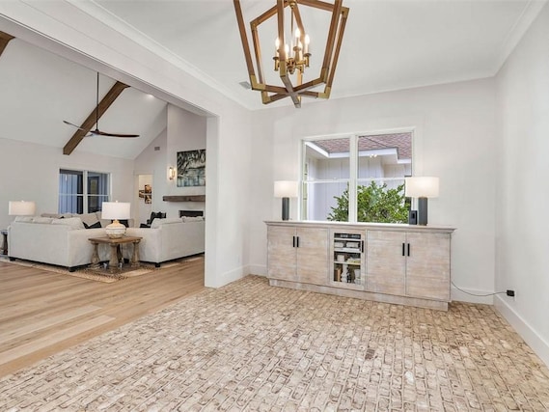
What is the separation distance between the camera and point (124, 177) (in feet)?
34.3

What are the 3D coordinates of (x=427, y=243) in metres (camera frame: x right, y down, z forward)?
(1.72, 0.42, 3.24)

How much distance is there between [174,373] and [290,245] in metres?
2.28

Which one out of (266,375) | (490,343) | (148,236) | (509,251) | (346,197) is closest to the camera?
(266,375)

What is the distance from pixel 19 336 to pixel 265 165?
345 cm

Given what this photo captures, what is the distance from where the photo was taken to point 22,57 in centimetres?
597

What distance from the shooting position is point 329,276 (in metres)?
3.72

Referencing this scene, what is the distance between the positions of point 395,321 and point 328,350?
0.97 metres

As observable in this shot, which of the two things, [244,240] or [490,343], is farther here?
[244,240]

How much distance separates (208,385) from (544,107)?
3.11 m

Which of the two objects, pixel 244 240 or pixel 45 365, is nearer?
pixel 45 365

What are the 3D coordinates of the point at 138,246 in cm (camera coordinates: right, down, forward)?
(-250, 75, 539)

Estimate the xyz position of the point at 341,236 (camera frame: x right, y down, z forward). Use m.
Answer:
(0.85, 0.39, 3.69)

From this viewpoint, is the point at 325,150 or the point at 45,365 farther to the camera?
the point at 325,150

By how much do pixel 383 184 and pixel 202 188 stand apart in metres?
6.04

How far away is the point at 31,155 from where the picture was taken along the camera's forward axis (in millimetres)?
8041

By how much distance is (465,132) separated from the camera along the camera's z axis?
3.53 metres

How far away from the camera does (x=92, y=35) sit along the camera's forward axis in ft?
8.04

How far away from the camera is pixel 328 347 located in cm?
232

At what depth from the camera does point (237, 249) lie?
448 cm

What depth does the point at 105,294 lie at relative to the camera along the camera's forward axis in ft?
12.0

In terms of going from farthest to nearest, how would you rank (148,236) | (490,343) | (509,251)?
(148,236), (509,251), (490,343)

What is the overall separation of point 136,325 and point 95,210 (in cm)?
864
